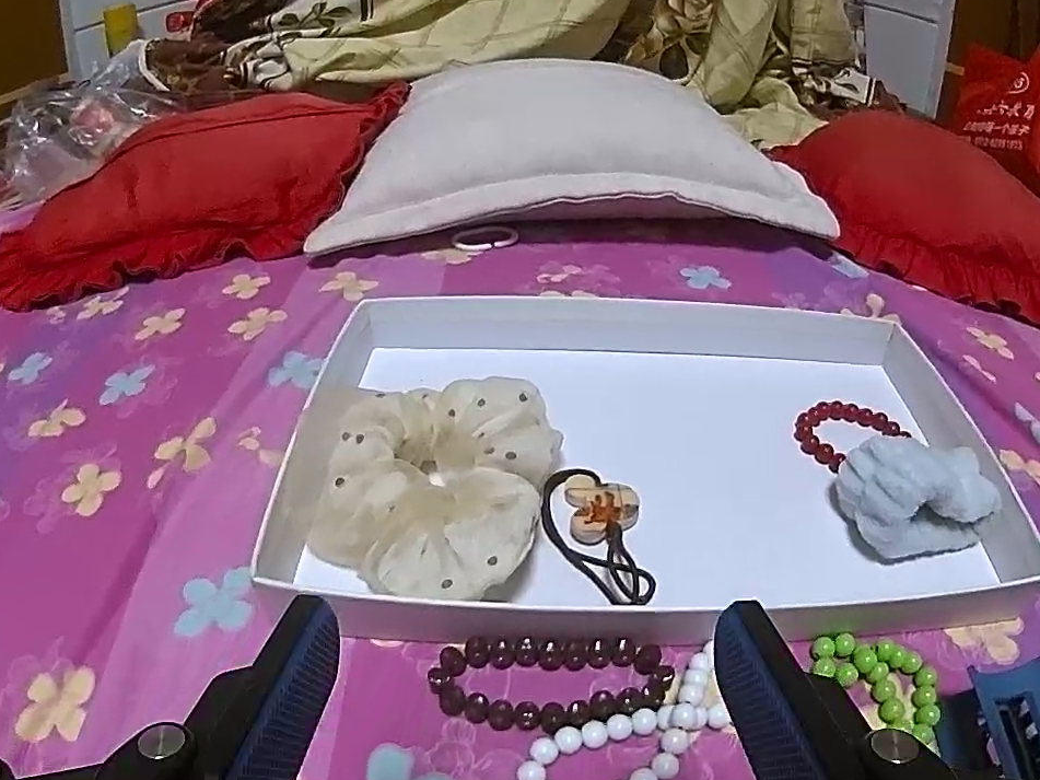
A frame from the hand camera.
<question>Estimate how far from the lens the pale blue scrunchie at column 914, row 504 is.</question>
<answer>9.9 inches.</answer>
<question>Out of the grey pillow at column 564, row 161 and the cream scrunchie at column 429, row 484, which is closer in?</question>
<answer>The cream scrunchie.</answer>
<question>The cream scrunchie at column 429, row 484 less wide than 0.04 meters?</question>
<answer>No.</answer>
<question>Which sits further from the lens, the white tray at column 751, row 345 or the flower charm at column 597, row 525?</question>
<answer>The white tray.</answer>
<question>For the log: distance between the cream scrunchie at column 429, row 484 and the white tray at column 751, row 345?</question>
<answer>9.0 inches.</answer>
